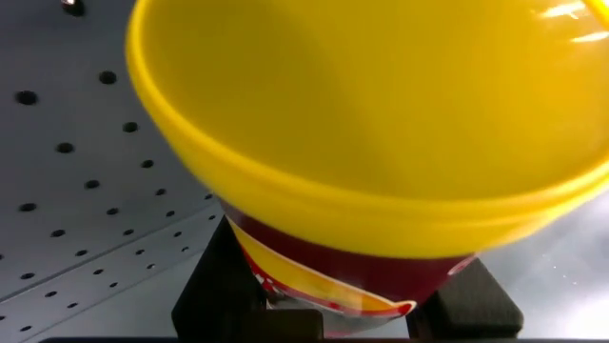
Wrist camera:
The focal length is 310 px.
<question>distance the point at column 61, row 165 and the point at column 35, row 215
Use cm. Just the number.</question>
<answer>3.4</answer>
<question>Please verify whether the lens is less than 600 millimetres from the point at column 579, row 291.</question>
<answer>Yes</answer>
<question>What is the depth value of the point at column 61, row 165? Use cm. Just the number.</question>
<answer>13.9</answer>
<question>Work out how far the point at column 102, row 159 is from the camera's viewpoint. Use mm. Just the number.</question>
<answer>149</answer>
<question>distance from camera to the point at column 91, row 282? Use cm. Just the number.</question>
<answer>20.7</answer>
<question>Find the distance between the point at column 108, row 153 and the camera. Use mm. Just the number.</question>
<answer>148</answer>
